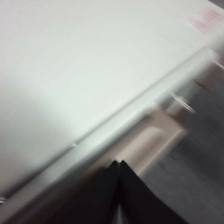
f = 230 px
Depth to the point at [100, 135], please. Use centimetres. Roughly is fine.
Estimated at 13 cm.
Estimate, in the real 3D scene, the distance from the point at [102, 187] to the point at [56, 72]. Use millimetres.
Roughly 89 mm.
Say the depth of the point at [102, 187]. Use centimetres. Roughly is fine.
Somewhere near 9 cm.
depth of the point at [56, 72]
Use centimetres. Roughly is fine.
Looks like 15 cm.
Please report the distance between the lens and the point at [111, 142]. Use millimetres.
Depth: 133 mm.
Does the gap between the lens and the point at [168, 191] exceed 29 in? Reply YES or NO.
NO
